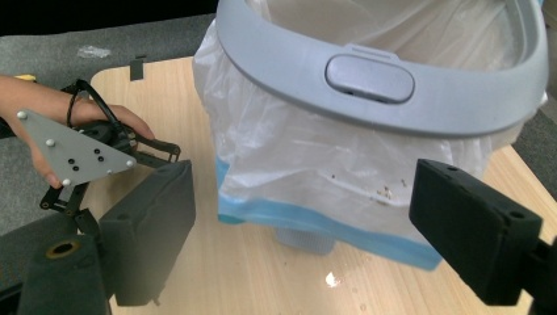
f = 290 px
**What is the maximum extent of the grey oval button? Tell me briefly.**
It's 1.6 inches long.

